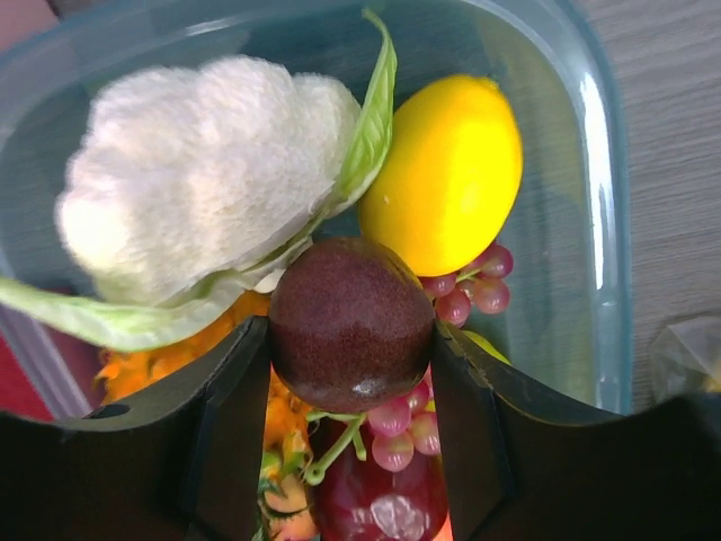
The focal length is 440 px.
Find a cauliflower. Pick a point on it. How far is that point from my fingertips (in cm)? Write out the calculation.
Where the fingertips would meet: at (351, 327), depth ≈ 14.9 cm
Cauliflower: at (198, 169), depth ≈ 12.7 cm
Forward = object depth - fingertip depth = 12.7 - 14.9 = -2.2 cm
Right of the fingertips ≈ -4.4 cm
Down from the fingertips ≈ -4.8 cm
Total distance = √(forward² + right² + down²) = √((-2.2)² + (-4.4)² + (-4.8)²) = 6.9 cm
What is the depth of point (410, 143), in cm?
16.5
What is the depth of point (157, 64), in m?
0.145
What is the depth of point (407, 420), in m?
0.184
